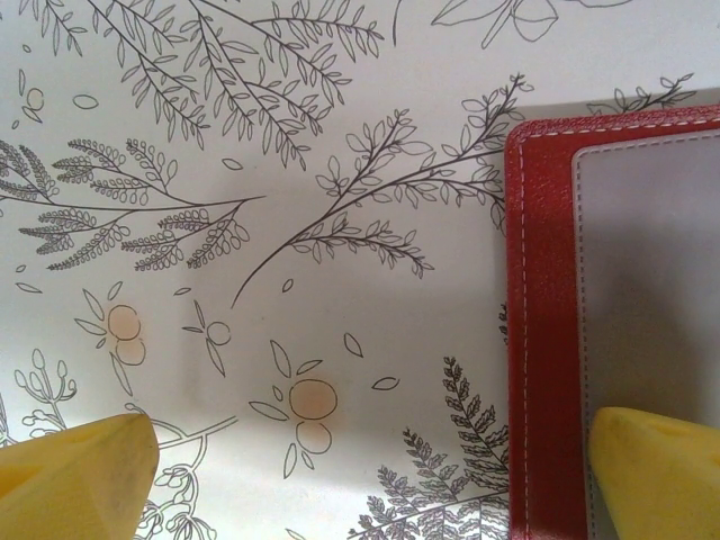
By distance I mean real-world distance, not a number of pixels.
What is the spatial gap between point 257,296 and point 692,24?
0.112m

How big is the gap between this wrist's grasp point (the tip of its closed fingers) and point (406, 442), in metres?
0.018

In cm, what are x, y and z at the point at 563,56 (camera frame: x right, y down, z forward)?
(4.3, -4.6, 9.3)

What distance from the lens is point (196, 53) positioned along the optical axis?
4.36 inches

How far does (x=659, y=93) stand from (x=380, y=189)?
62 millimetres

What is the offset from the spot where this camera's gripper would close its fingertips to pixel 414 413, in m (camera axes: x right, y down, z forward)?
(0.011, 0.000, 0.013)

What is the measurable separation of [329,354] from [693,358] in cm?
7.9

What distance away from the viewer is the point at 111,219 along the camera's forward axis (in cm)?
12.0

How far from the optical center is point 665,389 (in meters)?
0.088

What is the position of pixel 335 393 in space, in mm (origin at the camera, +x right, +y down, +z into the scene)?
(-7, 31, 111)

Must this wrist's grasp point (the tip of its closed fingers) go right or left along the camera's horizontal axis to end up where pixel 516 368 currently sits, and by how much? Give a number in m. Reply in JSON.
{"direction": "right", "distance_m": 0.031}

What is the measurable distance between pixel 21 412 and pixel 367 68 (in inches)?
5.59

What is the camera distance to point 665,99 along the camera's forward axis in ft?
0.295

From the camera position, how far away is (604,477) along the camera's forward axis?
92 millimetres

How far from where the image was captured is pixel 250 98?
109mm

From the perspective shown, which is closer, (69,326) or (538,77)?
(538,77)

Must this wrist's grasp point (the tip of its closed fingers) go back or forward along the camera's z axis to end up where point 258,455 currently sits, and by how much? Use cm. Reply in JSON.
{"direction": "forward", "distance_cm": 2.3}

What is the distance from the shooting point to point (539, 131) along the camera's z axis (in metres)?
0.090

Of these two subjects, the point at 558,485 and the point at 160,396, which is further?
the point at 160,396

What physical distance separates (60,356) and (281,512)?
79 millimetres

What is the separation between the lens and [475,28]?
0.097 meters

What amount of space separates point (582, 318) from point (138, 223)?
0.112m

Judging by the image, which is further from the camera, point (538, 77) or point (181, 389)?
point (181, 389)

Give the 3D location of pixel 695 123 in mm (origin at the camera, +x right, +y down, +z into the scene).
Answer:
(66, -29, 86)

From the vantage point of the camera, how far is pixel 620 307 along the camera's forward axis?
0.089 meters
